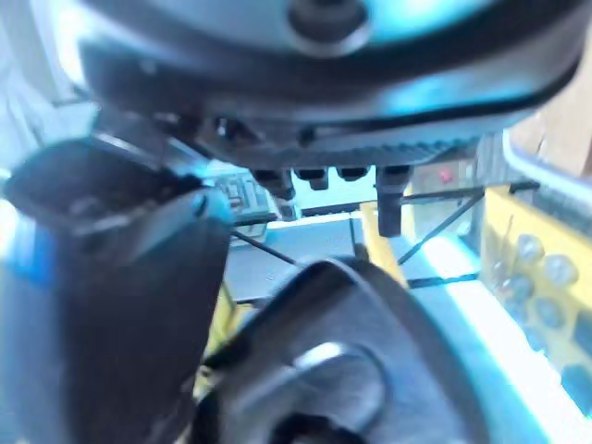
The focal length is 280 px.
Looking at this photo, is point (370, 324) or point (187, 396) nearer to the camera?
point (187, 396)

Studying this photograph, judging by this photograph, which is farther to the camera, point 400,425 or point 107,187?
point 400,425

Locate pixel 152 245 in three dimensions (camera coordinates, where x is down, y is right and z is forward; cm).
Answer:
(0.4, -3.3, 6.1)

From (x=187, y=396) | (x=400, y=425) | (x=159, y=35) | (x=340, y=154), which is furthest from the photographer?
(x=400, y=425)

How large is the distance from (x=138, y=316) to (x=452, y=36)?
82 mm

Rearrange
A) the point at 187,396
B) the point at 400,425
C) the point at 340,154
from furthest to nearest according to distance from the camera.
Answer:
1. the point at 400,425
2. the point at 187,396
3. the point at 340,154

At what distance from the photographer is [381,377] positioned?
151 mm

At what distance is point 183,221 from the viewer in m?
0.067

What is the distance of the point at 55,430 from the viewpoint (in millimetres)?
60

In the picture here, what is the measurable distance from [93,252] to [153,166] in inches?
0.84

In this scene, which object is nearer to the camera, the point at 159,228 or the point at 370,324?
the point at 159,228

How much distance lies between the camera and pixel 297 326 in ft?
0.601

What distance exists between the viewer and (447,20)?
41 millimetres

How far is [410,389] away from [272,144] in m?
0.136

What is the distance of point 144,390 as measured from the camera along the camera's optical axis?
75 millimetres

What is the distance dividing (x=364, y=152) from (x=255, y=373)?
16.3cm

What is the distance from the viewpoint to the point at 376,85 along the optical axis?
0.162 ft

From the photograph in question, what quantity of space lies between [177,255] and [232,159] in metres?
0.027

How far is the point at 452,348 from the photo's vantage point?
139 mm

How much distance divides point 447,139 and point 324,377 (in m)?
0.150

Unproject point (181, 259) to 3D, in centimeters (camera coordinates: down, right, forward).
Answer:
(0.8, -3.1, 7.1)

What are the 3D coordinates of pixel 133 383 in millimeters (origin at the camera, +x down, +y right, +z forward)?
(39, -43, 71)

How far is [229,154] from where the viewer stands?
0.065 m
